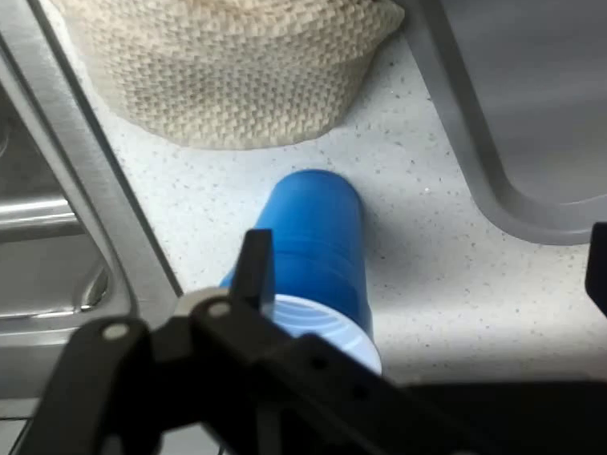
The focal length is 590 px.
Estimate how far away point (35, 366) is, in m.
0.502
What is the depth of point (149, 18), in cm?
22.4
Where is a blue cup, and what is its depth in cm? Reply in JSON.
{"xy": [310, 215], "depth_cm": 30.8}
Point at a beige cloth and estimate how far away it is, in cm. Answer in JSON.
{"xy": [228, 30], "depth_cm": 22.2}
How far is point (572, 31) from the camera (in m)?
0.285
